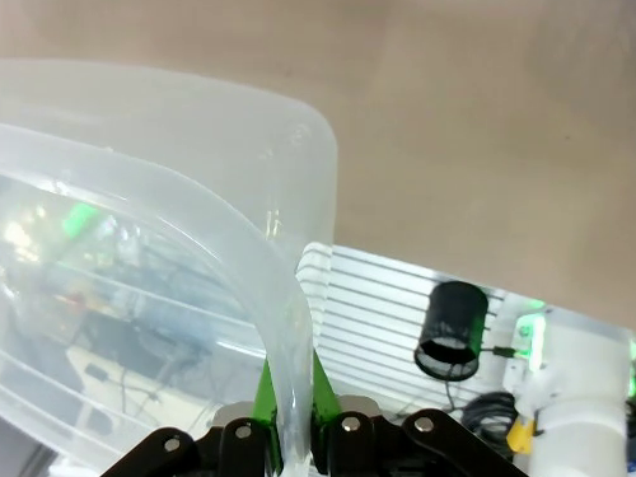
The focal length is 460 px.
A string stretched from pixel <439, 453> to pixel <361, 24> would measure 26.1 cm.
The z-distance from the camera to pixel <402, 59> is 28.4 cm.
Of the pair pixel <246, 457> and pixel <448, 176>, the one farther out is pixel <448, 176>.
